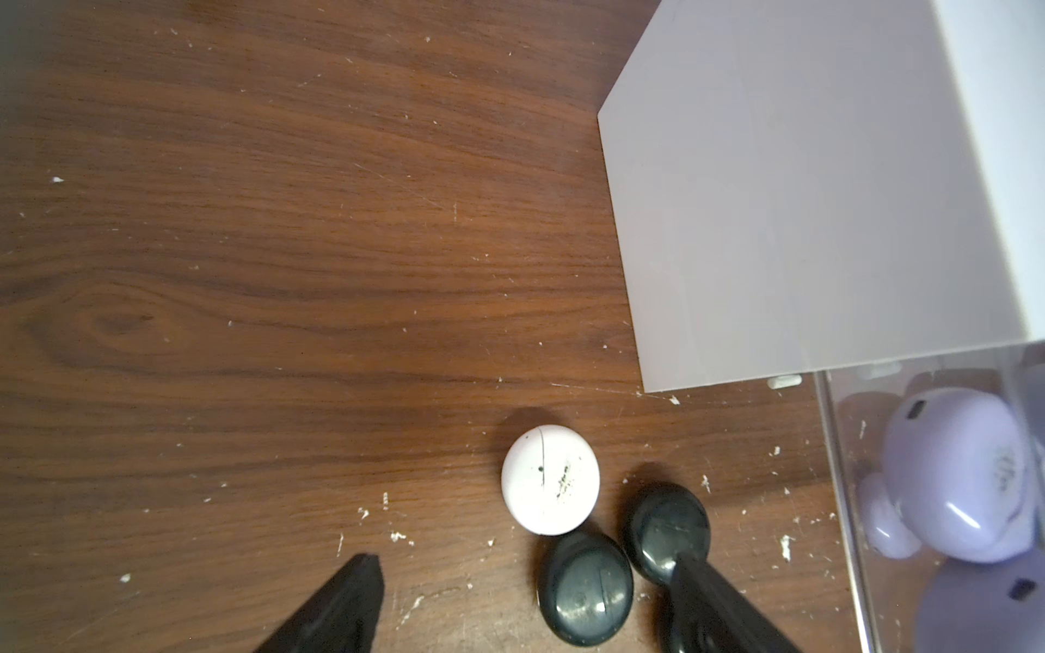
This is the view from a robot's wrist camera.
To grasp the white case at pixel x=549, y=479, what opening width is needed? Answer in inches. 1.9 in.
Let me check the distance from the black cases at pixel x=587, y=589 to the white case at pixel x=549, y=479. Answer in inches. 1.9 in.
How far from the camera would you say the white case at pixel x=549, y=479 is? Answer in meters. 0.173 m.
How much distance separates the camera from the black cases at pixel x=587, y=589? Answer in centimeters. 16.9 cm.
